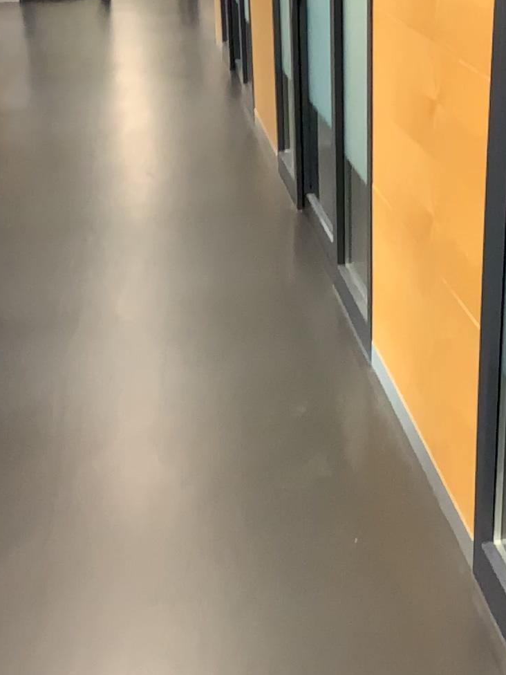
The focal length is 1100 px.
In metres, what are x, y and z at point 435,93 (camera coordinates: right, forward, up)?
(0.39, 2.35, 0.53)

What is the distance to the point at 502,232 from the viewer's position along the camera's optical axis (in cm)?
217

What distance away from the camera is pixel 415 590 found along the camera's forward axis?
2354 millimetres

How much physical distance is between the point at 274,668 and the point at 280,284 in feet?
6.46

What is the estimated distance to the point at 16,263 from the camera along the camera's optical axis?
168 inches

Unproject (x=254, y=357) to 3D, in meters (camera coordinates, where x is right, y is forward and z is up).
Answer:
(0.00, 3.42, -0.06)

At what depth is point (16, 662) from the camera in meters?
2.21

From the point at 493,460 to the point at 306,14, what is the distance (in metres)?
2.38

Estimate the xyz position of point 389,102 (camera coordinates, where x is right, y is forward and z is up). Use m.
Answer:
(0.35, 2.77, 0.60)

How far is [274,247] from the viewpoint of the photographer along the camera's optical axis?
428 cm

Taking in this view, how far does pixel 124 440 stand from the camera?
298 centimetres

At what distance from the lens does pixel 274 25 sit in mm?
4751

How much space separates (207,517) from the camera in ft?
8.64

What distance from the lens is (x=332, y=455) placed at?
9.38ft
